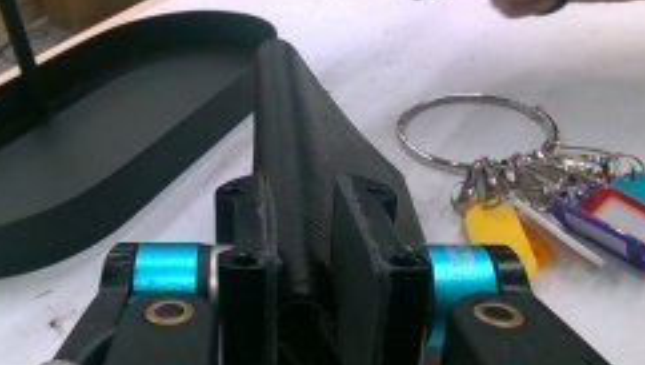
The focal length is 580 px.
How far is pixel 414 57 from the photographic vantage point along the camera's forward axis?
0.440 meters

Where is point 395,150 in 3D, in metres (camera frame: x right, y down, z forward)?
(0.040, -0.018, 0.335)

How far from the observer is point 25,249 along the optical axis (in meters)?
0.253

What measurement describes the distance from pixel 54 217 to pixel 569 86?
316 mm

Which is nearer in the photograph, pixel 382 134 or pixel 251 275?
pixel 251 275

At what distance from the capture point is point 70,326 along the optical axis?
23.1 cm

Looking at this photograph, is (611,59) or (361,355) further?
(611,59)

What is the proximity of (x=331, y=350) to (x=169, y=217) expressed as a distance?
8.30 inches

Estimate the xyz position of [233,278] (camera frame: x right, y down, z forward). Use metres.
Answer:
(-0.013, 0.013, 0.079)

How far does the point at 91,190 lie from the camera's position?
0.870 feet

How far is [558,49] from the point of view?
43.4cm

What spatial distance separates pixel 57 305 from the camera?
242mm

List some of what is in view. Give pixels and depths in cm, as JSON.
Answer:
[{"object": "black wallet", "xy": [302, 139], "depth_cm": 16.7}]

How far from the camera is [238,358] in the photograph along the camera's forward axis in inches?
3.23

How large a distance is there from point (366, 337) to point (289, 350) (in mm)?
20

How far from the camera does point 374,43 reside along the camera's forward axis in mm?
469

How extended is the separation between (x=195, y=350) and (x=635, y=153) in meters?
0.311

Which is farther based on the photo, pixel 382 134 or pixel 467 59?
pixel 467 59
